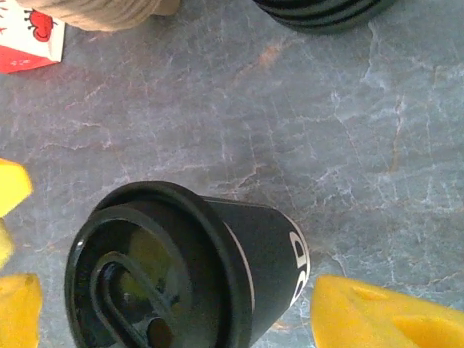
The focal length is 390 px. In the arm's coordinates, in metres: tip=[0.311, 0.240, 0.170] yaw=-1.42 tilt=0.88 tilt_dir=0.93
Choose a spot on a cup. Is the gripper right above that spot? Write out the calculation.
Cup: at (179, 277)
Spot straight below the gripper: (359, 240)
Error right in the picture ≈ -0.024 m
Error up in the picture ≈ -0.003 m
Picture right, in the arm's axes = (cos(yaw), sin(yaw)) = (cos(-1.42), sin(-1.42)) = (0.150, -0.989)
Picture up, in the arm's axes = (-sin(yaw), cos(yaw)) = (0.989, 0.150)
Move = error right × picture right + error up × picture up = -0.024 × (0.150, -0.989) + (-0.003) × (0.989, 0.150) = (-0.007, 0.023) m
Target = tip + move = (0.311, 0.240) + (-0.007, 0.023) = (0.304, 0.263) m
Distance to move = √((-0.007)² + 0.023²) = 0.024 m
Lined up (within 0.02 m)? 0.024 ≥ 0.02, so no
